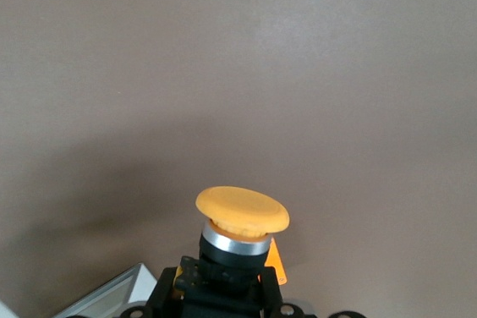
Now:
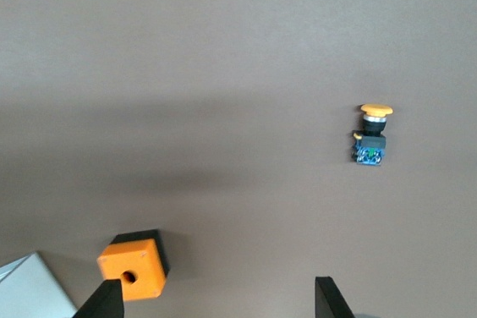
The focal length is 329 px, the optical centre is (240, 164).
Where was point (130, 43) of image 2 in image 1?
[234, 36]
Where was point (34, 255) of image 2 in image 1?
[143, 264]
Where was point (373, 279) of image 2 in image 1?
[472, 236]
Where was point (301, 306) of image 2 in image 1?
[407, 274]
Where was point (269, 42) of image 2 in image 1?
[366, 20]
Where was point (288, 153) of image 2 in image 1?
[389, 125]
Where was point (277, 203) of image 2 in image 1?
[381, 175]
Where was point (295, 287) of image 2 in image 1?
[401, 256]
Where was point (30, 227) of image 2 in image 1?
[134, 239]
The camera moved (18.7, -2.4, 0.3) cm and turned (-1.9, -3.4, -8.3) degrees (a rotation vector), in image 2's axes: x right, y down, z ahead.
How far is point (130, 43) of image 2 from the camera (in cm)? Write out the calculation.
Same point in image 1: (234, 36)
Lens distortion: small
Without the rotation = (234, 36) rotated by (1.9, 3.4, 8.3) degrees = (273, 25)
Shift in x = 273 - 130 = 143 px
Pixels from centre = 273 - 240 = 33 px
Depth = (focal length * move right - pixels from centre * move ahead) / shift = (329 * 18.7 - 33 * 0.3) / 143 = (6152.3 - 9.9) / 143 = 6142.4 / 143 = 43.0 cm
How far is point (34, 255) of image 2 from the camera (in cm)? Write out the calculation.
Same point in image 1: (143, 264)
Lens distortion: small
Without the rotation = (143, 264) rotated by (1.9, 3.4, 8.3) degrees = (152, 237)
Shift in x = 152 - 34 = 118 px
Pixels from centre = 152 - 240 = -88 px
Depth = (focal length * move right - pixels from centre * move ahead) / shift = (329 * 18.7 - (-88) * 0.3) / 118 = (6152.3 - (-26.4)) / 118 = 6178.7 / 118 = 52.4 cm
